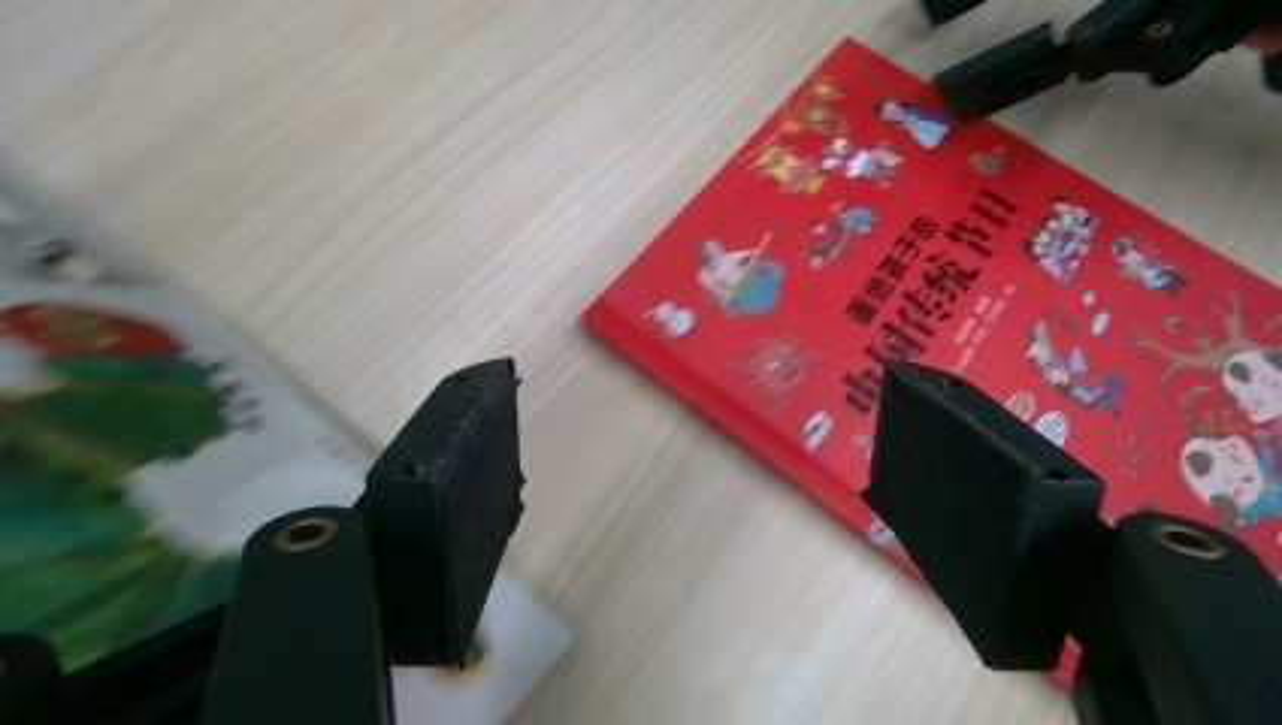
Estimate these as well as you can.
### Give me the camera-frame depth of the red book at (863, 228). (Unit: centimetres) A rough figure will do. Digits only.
24

